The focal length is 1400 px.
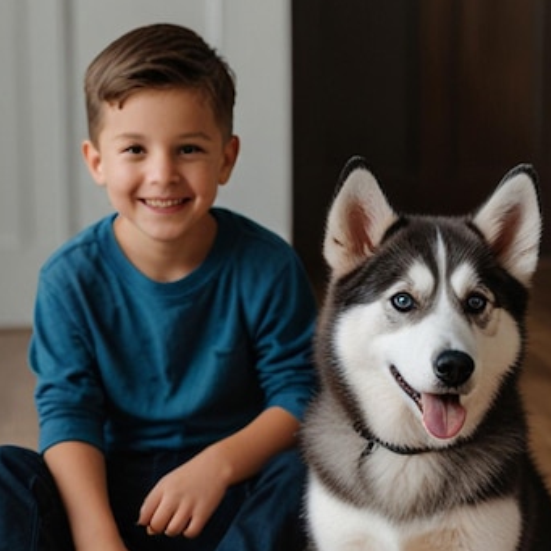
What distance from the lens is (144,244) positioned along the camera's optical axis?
71.8 inches

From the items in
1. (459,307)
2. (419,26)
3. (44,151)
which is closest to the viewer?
(459,307)

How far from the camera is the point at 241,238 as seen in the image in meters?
1.86

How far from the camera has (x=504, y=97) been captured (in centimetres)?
475

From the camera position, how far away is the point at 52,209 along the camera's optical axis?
12.8 feet

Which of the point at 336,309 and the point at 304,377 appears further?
the point at 304,377

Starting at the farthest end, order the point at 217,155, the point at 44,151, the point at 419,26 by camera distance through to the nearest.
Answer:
the point at 419,26, the point at 44,151, the point at 217,155

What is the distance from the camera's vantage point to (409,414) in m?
1.46

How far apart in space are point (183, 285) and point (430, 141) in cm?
302

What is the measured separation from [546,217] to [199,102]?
328 centimetres

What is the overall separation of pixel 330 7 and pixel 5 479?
3195 mm

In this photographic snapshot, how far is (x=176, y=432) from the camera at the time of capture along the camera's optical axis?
6.03 feet

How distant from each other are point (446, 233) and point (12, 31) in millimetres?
2607

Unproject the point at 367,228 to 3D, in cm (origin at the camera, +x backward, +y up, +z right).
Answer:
(-149, 5, 10)

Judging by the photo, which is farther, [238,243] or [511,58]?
[511,58]

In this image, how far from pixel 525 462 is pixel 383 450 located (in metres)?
0.18

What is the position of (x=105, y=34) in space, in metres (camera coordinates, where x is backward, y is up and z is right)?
(-3.82, 0.65, -0.46)

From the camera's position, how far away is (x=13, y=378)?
329cm

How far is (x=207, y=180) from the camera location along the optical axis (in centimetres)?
176

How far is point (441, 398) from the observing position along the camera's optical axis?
140cm

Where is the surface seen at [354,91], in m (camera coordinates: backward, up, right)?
(-4.69, 0.61, 0.26)

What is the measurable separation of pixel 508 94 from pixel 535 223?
11.1 feet

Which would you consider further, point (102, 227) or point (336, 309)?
point (102, 227)
